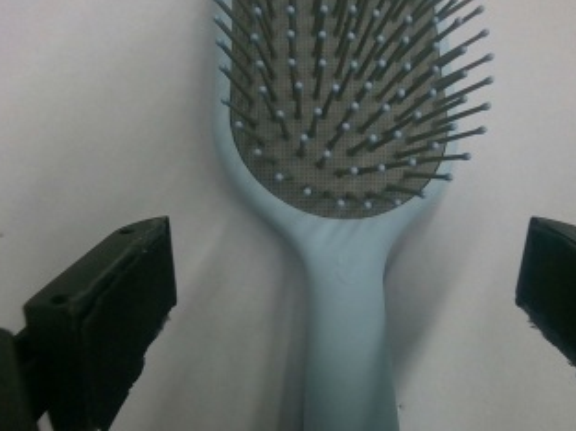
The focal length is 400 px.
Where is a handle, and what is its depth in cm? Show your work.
Position in the image: (350, 389)
Edges: (310, 339), (385, 339)
Span in the image = 385 − 310 = 75 px
Physical span ≈ 2.0 cm
Depth = focal length × physical span ÷ span in the image = 400 × 2.0 ÷ 75 = 10.7 cm
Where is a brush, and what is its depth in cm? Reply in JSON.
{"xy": [345, 85], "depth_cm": 9.3}
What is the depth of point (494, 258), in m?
0.130
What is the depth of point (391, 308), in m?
0.122
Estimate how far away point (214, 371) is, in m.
0.113
